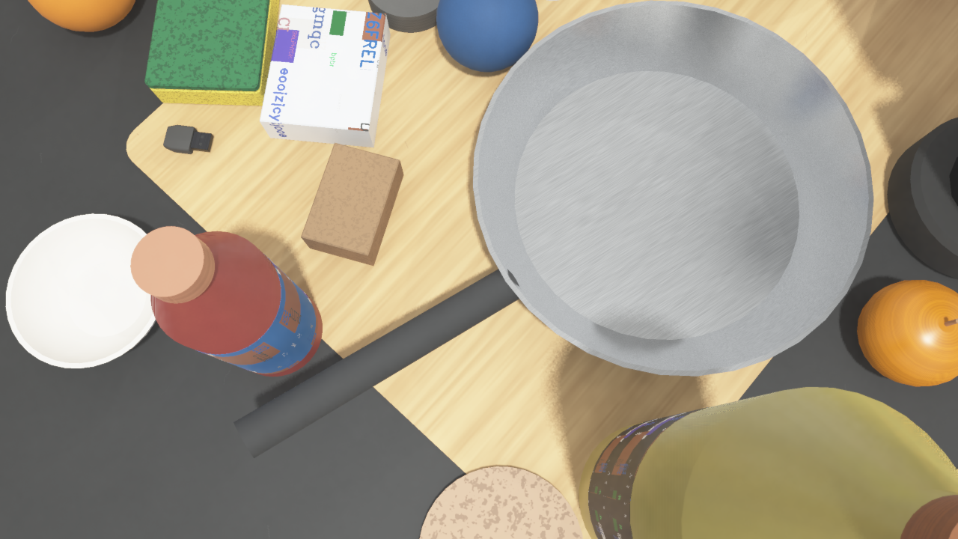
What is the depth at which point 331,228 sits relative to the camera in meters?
0.456

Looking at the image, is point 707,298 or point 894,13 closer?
point 707,298

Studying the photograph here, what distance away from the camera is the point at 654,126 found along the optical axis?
49.7 centimetres

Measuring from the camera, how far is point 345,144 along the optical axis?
49.6cm

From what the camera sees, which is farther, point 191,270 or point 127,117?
point 127,117

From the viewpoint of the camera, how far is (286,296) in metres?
0.380

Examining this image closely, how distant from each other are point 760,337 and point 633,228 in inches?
4.04

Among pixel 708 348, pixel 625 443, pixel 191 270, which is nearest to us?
pixel 191 270

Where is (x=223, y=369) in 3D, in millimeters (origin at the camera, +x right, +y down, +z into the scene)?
(-160, 62, 463)

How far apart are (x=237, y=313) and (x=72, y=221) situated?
7.45 inches

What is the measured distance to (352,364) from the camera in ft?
1.311

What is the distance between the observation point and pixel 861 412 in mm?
211

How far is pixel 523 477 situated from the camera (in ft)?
1.447

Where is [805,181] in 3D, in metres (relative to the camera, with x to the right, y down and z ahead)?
(0.212, -0.057, 0.481)

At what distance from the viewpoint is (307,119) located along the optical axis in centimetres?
47.4

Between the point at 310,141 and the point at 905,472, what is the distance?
0.409 metres

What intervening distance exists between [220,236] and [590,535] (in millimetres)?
265
